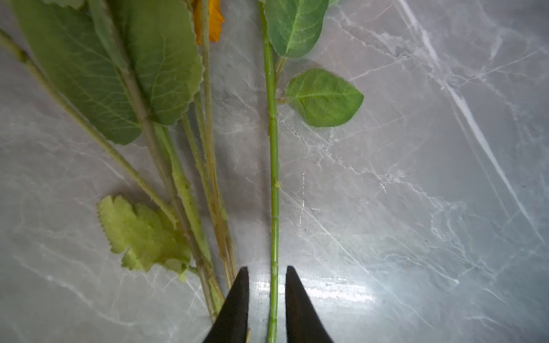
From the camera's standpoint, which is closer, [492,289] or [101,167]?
[101,167]

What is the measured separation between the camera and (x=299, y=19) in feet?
0.343

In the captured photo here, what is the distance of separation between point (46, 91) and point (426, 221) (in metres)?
0.256

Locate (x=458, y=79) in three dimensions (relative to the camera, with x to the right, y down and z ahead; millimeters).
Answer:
(127, -56, 128)

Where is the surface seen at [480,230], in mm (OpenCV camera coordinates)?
(153, 42, 139)

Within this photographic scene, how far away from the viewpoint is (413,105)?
12.8cm

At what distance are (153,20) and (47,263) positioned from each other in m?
0.156

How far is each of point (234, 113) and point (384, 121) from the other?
3.90 inches

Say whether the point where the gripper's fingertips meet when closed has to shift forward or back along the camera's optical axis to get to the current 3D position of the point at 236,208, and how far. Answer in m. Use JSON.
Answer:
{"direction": "forward", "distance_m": 0.032}

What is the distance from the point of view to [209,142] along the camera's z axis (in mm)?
114

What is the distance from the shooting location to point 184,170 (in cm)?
12.3

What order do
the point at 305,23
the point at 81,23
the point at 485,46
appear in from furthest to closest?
the point at 485,46 → the point at 305,23 → the point at 81,23

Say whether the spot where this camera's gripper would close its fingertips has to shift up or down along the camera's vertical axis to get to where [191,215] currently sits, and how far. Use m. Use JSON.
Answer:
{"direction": "up", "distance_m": 0.025}

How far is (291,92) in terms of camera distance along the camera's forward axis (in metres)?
0.113

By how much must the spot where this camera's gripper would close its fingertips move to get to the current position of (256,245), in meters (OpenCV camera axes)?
(-0.009, -0.002, 0.035)

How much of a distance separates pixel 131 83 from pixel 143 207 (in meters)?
0.065

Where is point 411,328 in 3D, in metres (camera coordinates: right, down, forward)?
(0.106, 0.112, 0.143)

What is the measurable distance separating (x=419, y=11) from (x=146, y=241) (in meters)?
0.212

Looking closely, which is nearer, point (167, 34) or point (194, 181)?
point (167, 34)

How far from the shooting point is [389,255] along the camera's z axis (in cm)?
13.6

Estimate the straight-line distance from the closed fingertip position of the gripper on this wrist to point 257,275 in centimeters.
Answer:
4.2

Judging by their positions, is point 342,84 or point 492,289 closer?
point 342,84

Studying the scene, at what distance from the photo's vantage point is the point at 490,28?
127 millimetres

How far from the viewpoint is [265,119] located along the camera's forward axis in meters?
0.123

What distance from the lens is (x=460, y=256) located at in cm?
14.0

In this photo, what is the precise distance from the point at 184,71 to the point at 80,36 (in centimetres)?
4.0

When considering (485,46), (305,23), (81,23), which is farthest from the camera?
(485,46)
